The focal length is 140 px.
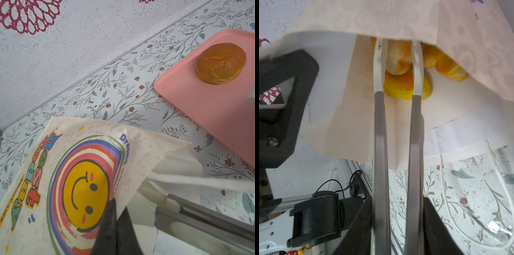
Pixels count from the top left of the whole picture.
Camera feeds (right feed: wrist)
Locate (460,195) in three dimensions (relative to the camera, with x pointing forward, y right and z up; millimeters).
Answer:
(186, 100, -86)

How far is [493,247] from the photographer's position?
150 mm

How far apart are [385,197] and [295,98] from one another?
90mm

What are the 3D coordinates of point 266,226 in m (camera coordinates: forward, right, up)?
(0.301, -0.230, -0.179)

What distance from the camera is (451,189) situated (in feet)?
0.65

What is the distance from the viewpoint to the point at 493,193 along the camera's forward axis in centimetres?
15.5

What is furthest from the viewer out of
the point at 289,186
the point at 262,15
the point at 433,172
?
the point at 289,186

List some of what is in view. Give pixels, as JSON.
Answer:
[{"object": "fake bread", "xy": [405, 88]}]

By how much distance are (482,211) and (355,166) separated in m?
0.38

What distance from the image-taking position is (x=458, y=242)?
0.18 meters

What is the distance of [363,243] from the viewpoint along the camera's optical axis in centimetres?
6.8

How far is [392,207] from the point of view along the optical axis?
0.30 meters

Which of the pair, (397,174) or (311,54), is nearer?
(311,54)

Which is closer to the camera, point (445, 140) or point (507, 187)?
point (507, 187)

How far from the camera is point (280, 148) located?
11.7cm

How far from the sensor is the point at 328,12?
0.07m

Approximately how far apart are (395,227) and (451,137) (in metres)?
0.21

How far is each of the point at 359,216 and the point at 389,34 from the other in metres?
0.09
